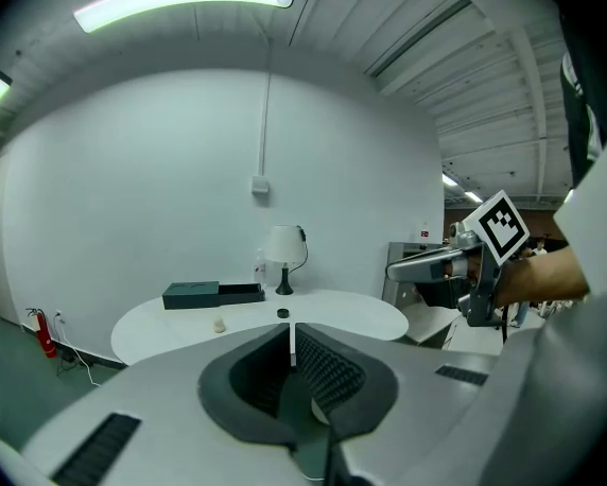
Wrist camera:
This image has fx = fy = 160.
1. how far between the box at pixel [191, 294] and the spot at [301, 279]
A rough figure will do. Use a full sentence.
The straight-line distance between the box at pixel [191, 294] and the spot at [301, 279] is 60 cm.
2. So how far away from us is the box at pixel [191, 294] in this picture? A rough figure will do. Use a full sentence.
Measured from the camera, the box at pixel [191, 294] is 54 cm away.
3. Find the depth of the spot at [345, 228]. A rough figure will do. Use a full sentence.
Relative to the camera, the spot at [345, 228] sits at a depth of 101 cm.
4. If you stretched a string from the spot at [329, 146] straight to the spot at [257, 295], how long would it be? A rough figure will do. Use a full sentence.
The straight-line distance between the spot at [329, 146] and the spot at [257, 295] is 95 cm.
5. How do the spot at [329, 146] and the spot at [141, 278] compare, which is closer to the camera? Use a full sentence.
Measured from the camera, the closer of the spot at [329, 146] and the spot at [141, 278] is the spot at [141, 278].
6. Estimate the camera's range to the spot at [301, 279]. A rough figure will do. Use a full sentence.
Relative to the camera, the spot at [301, 279] sits at a depth of 94 cm.
